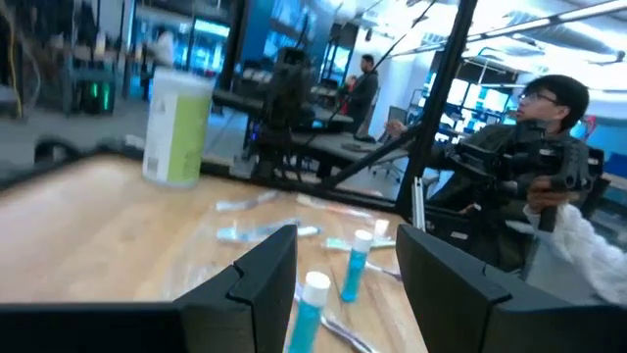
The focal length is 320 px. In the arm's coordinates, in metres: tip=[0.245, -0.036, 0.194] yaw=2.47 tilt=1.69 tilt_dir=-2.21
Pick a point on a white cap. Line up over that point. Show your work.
White cap: pixel (362, 243)
Where the gripper would land: below the image
Error right in the image ≈ 0.072 m
Error up in the image ≈ 0.268 m
Image right, in the arm's axes = (cos(yaw), sin(yaw)) = (cos(2.47), sin(2.47)) = (-0.783, 0.622)
Image up, in the arm's axes = (-sin(yaw), cos(yaw)) = (-0.622, -0.783)
Move = error right × image right + error up × image up = 0.072 × (-0.783, 0.622) + 0.268 × (-0.622, -0.783) = (-0.223, -0.165) m
New position = tip + move = (0.245, -0.036) + (-0.223, -0.165) = (0.022, -0.201) m
Length of the move = √((-0.223)² + (-0.165)²) = 0.277 m
Lined up before the move (within 0.02 m)? 0.277 ≥ 0.02, so no
